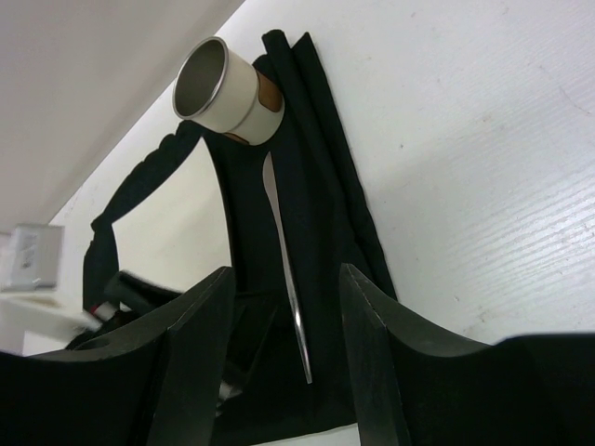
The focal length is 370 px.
What's the depth to pixel [419, 98]? Round it. Write numbers in words.
=> Eleven inches
Identify the one closer to the camera: pixel [31, 244] or pixel [69, 102].
=> Pixel [31, 244]
which one closer to camera, pixel [273, 422] or pixel [145, 373]?
=> Pixel [145, 373]
Distance of pixel [60, 165] from camera < 49 inches?
=> Yep
So is pixel [109, 24] further from the camera than 40 inches, would you say?
=> Nope
Can you measure pixel [419, 98] to pixel [31, 244]? Round it. Write numbers in words.
=> Eleven inches
Any idea how far pixel [273, 422] is from pixel [109, 24]? Round it. Write numbers in words.
=> Twenty inches
